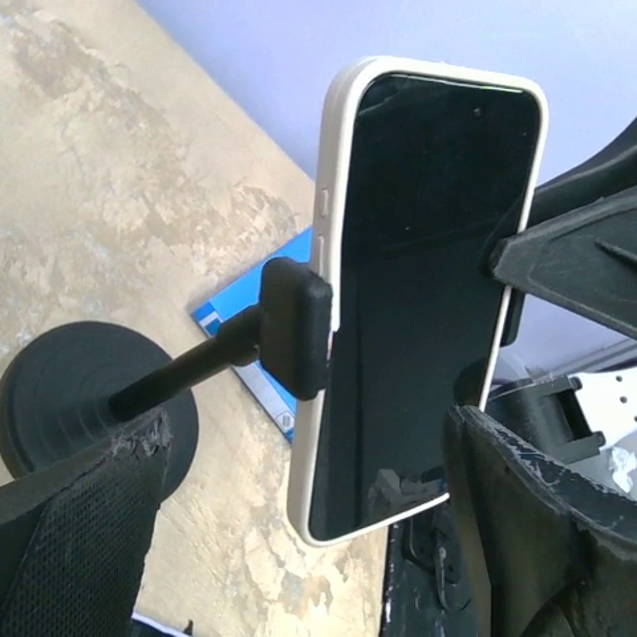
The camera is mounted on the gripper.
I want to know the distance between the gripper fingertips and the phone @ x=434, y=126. approx. 82 millimetres
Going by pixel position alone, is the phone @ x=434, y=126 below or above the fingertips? above
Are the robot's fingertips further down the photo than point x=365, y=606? no
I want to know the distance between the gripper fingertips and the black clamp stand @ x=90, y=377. approx. 208 millimetres
